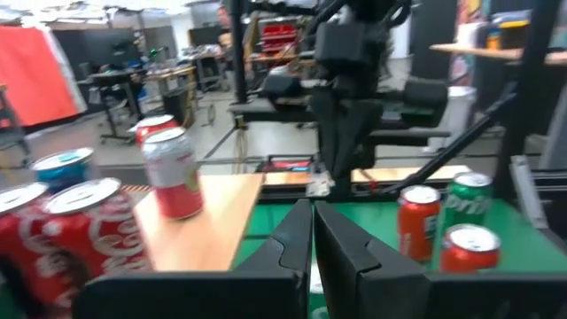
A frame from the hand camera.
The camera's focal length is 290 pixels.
[INFO] est. length of the Coca-Cola can at (172, 173): 12 centimetres
[INFO] depth reading for the blue-tabbed can at (66, 168): 28 centimetres
[INFO] the green can at (469, 190) or the Coca-Cola can at (172, 173) in front: the Coca-Cola can
